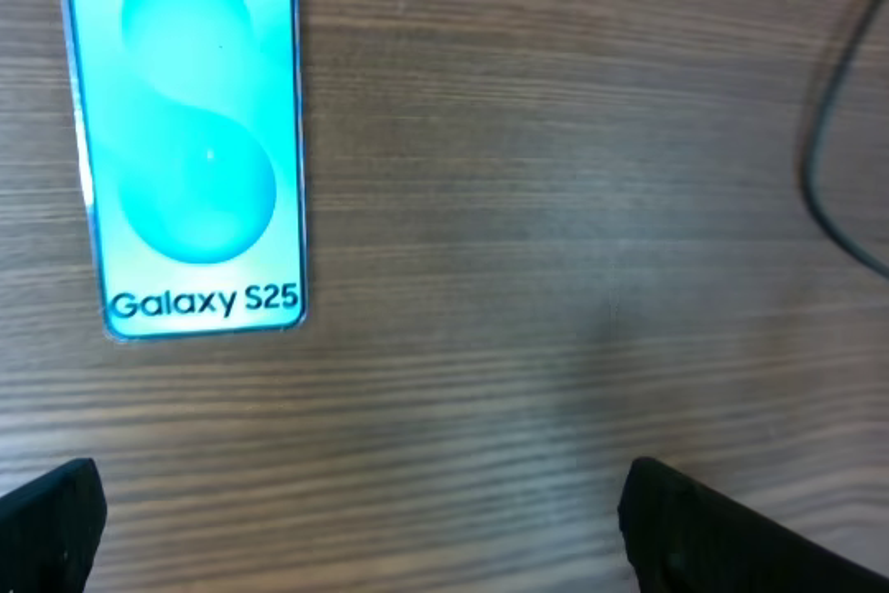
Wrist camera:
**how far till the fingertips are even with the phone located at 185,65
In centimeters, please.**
11.6

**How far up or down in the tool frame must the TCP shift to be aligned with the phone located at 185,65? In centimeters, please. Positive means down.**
-6.4

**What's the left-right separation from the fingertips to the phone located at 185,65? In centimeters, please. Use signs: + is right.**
-5.8

